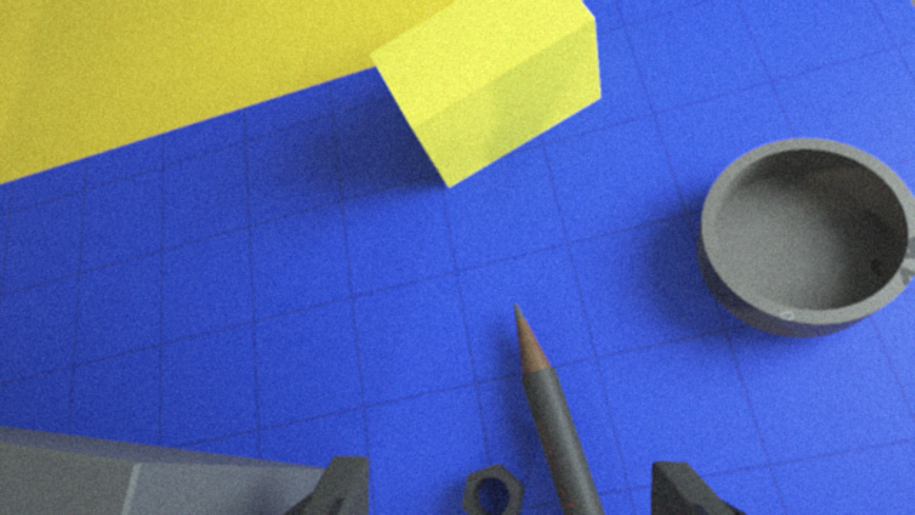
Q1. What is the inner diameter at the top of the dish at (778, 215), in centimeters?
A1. 5 centimetres

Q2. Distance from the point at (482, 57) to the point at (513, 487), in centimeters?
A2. 13 centimetres

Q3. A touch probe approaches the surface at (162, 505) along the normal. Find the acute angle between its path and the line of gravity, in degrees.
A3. 90°

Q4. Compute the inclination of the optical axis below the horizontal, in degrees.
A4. 66°

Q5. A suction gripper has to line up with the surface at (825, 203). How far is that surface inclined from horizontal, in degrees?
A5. 0°

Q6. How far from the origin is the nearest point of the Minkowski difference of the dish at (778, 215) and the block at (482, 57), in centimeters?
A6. 5 centimetres

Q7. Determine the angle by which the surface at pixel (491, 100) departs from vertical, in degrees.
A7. 0°

